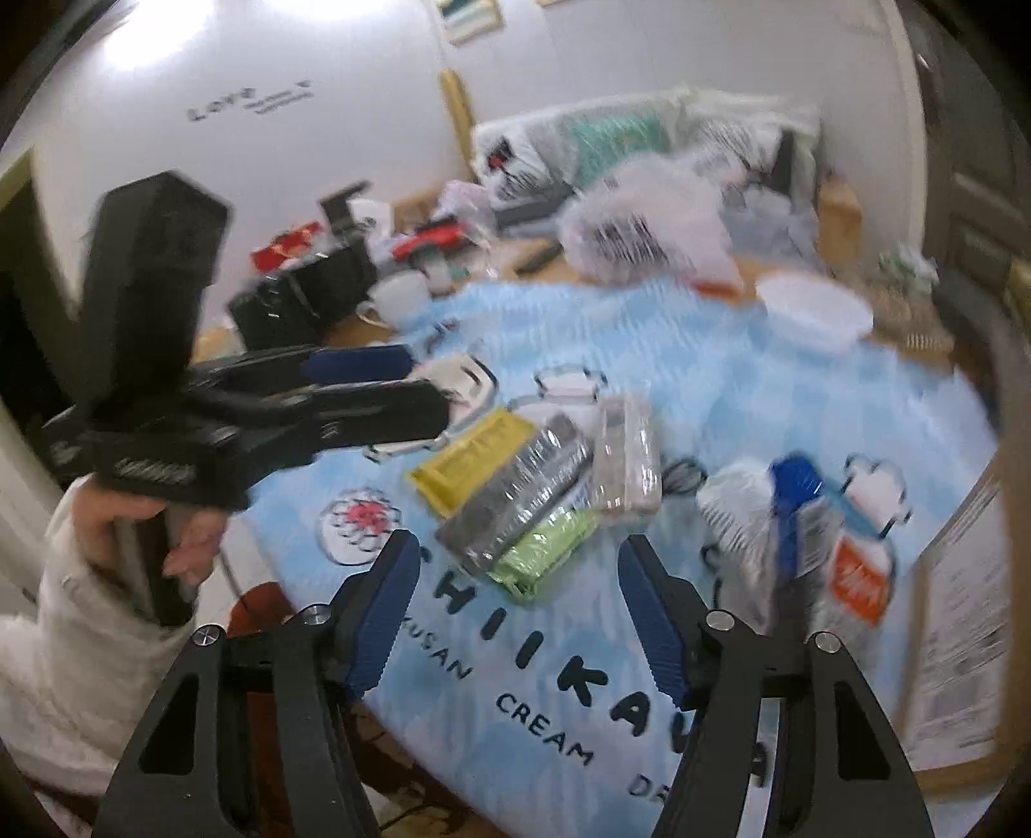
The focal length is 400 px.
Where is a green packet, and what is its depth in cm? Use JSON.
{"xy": [548, 548], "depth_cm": 22.1}
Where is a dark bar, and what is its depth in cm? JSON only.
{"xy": [516, 502], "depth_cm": 24.7}
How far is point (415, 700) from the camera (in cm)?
17.9
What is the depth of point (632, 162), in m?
0.37
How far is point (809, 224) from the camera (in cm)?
83.8
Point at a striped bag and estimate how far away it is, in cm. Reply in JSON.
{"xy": [734, 509], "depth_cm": 17.4}
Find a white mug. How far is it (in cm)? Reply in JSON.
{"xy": [399, 297], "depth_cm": 49.6}
